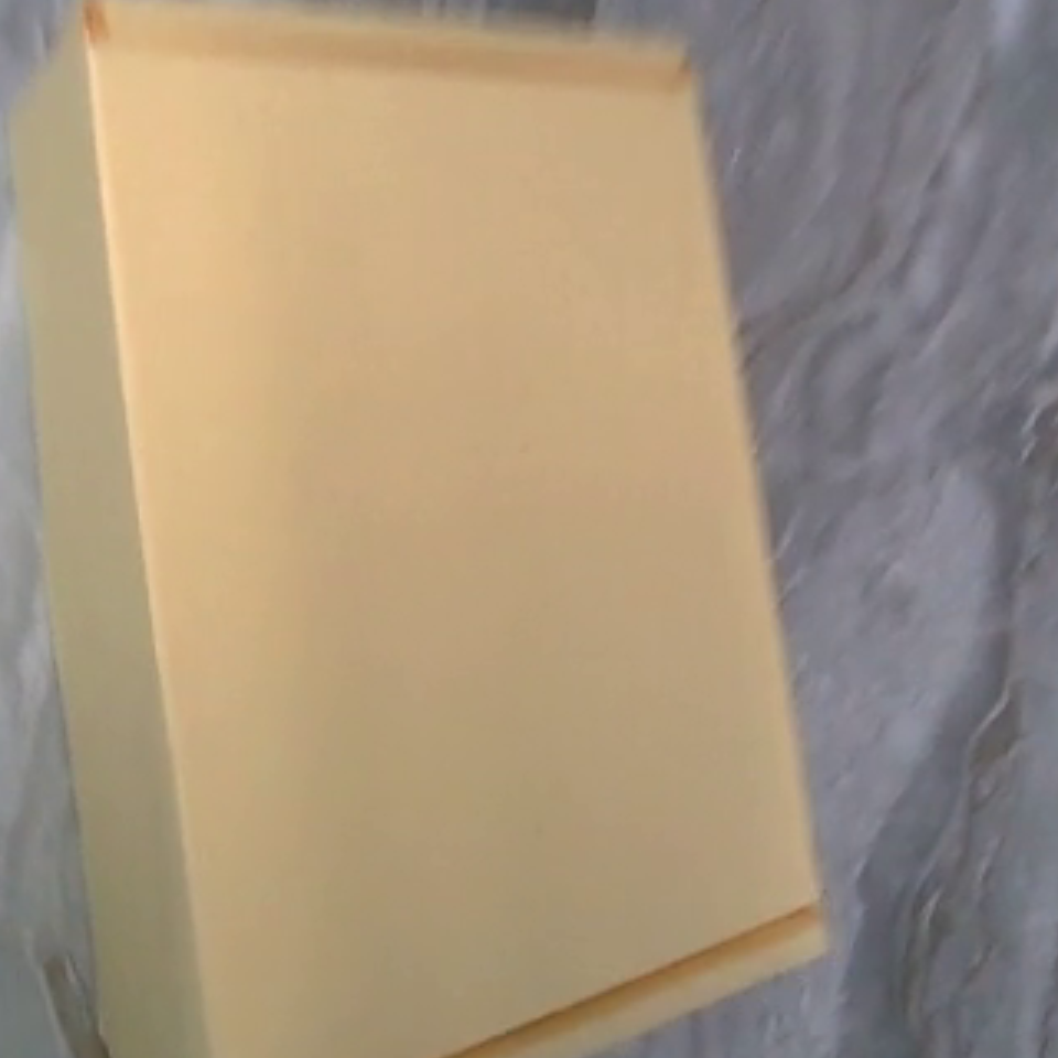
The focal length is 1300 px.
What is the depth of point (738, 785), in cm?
20.2
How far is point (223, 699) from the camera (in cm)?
15.7
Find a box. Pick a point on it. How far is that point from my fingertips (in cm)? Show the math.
Where the fingertips would meet: at (591, 890), depth ≈ 9.3 cm
Box: at (414, 616), depth ≈ 17.4 cm
Forward = object depth - fingertip depth = 17.4 - 9.3 = 8.1 cm
Right of the fingertips ≈ -2.3 cm
Down from the fingertips ≈ -0.7 cm
Distance = √(forward² + right² + down²) = √(8.1² + (-2.3)² + (-0.7)²) = 8.4 cm
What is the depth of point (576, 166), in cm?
20.4
